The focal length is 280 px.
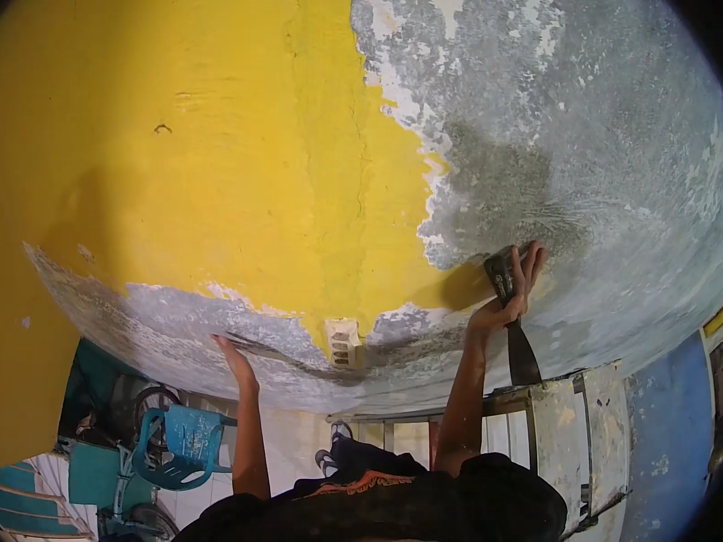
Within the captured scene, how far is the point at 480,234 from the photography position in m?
0.309

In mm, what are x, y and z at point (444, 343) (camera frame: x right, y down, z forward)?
(187, 160, 585)

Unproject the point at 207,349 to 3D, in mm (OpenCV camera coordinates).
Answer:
(-452, 233, 710)

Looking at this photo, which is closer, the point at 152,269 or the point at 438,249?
the point at 438,249

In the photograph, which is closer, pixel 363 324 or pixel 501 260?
pixel 501 260

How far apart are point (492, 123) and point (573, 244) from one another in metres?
0.235

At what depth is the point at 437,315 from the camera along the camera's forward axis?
479mm

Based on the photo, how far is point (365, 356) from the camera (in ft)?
2.135

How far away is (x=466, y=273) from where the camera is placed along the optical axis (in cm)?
37.7

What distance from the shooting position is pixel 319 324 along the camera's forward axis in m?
0.504

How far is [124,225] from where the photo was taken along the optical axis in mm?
288

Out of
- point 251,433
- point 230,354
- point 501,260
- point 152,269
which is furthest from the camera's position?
point 230,354

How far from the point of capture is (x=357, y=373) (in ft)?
2.554

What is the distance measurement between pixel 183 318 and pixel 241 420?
26.7 cm

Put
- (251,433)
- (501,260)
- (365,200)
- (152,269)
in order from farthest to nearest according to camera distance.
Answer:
(251,433) → (152,269) → (501,260) → (365,200)

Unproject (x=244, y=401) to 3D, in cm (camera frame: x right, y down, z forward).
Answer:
(-22.8, 26.0, 47.4)

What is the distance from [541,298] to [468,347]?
187mm

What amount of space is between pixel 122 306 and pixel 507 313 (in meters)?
0.826

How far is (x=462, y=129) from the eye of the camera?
20.6cm

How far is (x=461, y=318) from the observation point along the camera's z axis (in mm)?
489

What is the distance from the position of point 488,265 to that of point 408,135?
202 mm

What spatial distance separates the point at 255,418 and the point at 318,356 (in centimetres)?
22.9

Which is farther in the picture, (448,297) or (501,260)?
(448,297)
